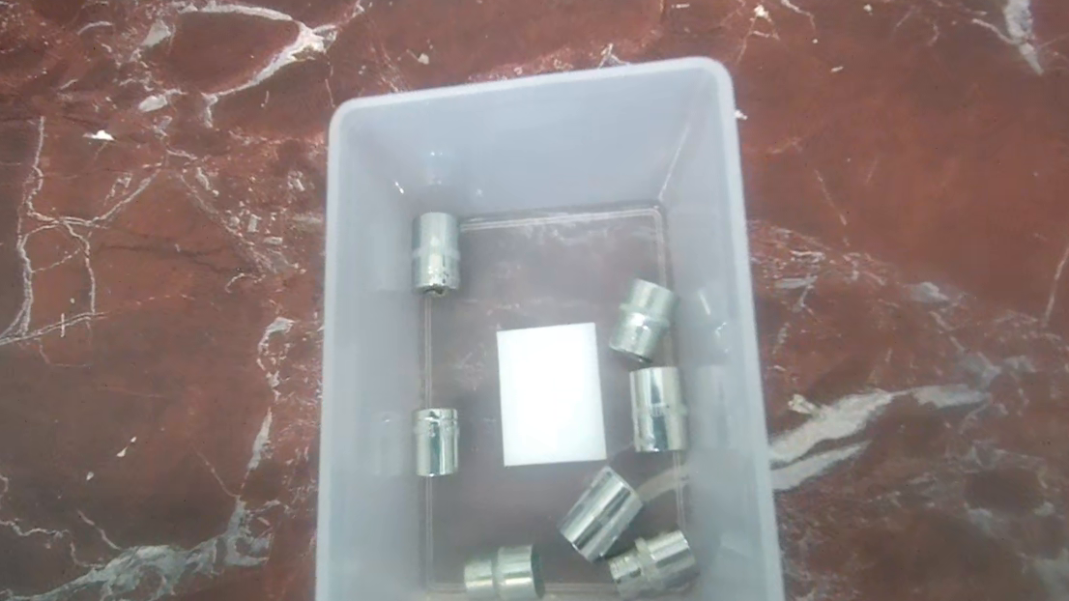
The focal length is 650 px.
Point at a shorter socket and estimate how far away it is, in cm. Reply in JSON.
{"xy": [594, 524], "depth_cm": 21.0}
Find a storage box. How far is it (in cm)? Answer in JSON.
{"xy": [582, 169], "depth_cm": 21.8}
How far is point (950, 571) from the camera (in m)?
0.203
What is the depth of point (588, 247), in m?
0.241
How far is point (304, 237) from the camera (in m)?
0.262
